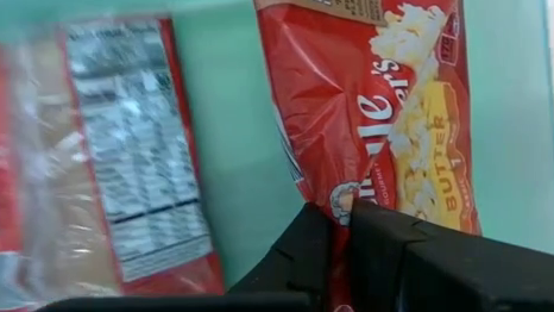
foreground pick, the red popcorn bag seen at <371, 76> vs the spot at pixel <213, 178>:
The red popcorn bag seen at <371, 76>
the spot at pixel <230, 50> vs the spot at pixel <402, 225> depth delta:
4.4 inches
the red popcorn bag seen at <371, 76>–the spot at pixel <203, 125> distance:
4.0 inches
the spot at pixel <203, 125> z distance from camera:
7.3 inches
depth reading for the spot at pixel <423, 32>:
4.4 inches
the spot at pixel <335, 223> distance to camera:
3.5 inches
